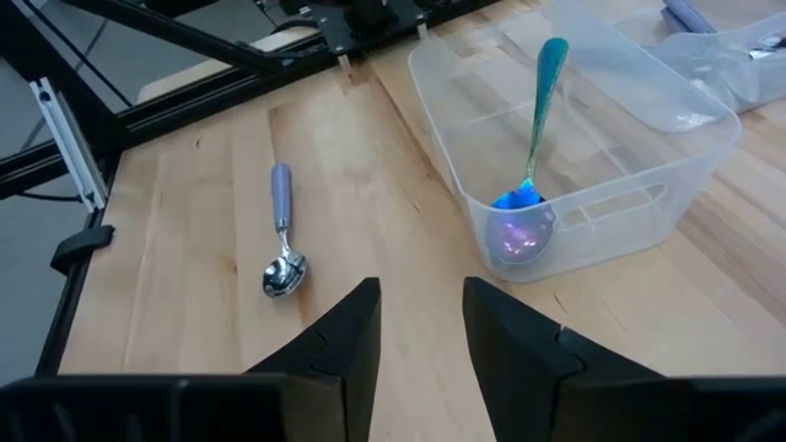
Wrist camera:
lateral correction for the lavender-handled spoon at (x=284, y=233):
Left
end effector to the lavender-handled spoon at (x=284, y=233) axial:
8.2in
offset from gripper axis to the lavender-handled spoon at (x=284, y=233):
3.9in to the left / 2.7in down
